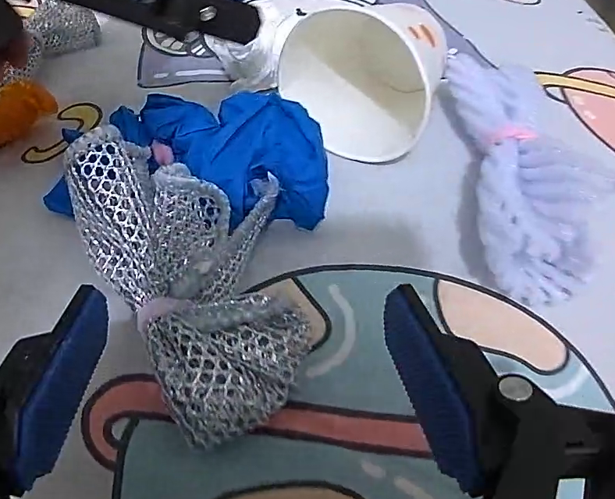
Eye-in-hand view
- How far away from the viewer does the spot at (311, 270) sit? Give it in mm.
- 178 millimetres.
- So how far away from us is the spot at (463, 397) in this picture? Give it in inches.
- 3.2 inches.
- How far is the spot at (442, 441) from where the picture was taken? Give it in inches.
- 3.3 inches.
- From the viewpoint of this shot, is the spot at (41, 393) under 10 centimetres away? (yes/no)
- Yes.
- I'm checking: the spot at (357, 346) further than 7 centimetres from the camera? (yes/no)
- Yes.
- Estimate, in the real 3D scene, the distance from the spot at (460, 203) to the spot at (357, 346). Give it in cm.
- 8.9 centimetres.
